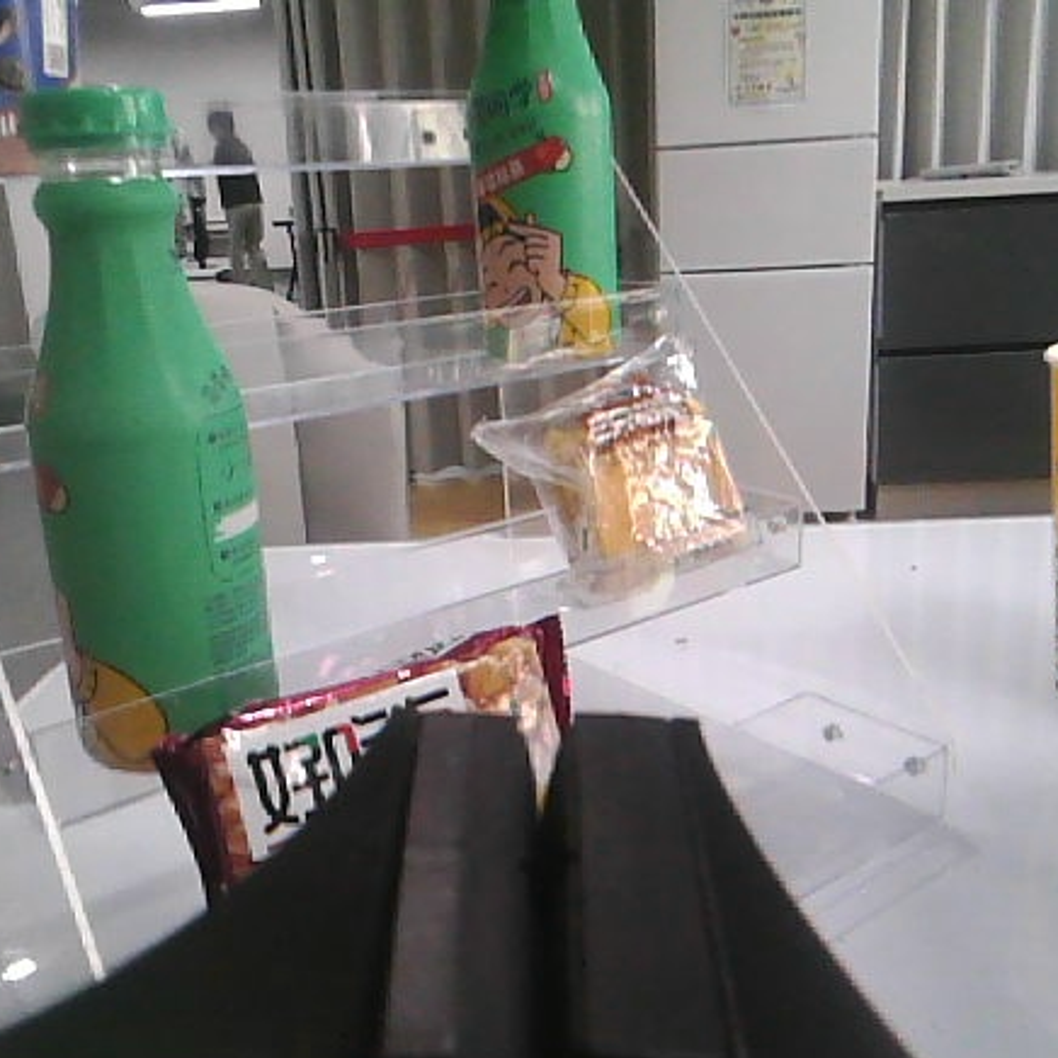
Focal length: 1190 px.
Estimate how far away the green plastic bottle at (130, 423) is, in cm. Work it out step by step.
True size ~ 6.2 cm
Edge pixels: (31, 439), (242, 406)
Apparent size = sqrt((242 - 31)**2 + (439 - 406)**2) = 214 px
Distance from the camera = focal length * true size / apparent size = 1190 * 6.2 / 214 = 34.5 cm
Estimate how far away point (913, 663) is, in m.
0.678
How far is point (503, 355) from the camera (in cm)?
52.4
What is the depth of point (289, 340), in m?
0.473
